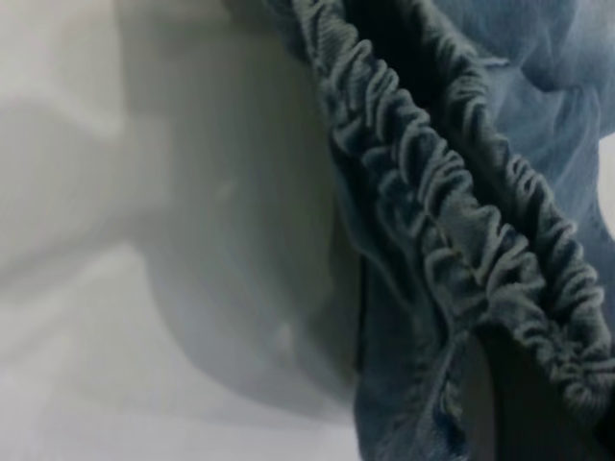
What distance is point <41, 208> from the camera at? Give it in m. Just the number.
0.18
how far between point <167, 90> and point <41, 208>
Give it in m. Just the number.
0.05
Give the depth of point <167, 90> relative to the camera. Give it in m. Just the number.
0.19
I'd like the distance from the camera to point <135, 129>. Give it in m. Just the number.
0.19
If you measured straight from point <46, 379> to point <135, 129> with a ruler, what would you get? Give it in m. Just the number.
0.09
